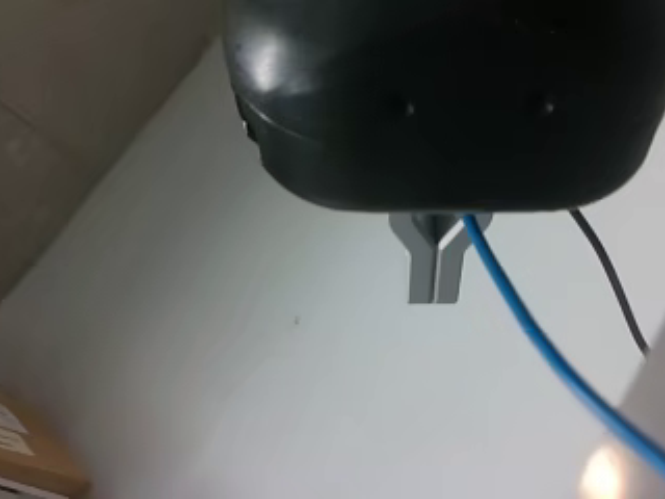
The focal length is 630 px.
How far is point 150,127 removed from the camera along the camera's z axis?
7.507 feet

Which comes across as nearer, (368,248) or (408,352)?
(408,352)

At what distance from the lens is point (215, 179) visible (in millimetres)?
1863

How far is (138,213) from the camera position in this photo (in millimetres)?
1992

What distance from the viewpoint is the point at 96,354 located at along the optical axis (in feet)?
5.491

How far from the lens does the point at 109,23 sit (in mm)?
2164

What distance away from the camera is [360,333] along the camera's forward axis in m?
1.243

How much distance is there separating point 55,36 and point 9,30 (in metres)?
0.131

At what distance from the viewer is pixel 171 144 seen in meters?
2.134

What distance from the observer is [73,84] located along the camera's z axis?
2142 mm

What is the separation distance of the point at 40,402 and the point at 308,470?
0.887 meters

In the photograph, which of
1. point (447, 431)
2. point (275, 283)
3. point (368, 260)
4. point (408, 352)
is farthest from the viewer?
point (275, 283)

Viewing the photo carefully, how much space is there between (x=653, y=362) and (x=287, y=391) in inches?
41.29

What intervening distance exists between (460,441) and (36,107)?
5.706 feet

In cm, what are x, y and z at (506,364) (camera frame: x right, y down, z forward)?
(29.1, 19.4, 103.8)

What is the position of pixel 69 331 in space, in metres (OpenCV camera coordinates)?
(-0.720, 0.227, 1.803)

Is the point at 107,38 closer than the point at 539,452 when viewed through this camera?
No

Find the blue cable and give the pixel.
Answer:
[528,329]
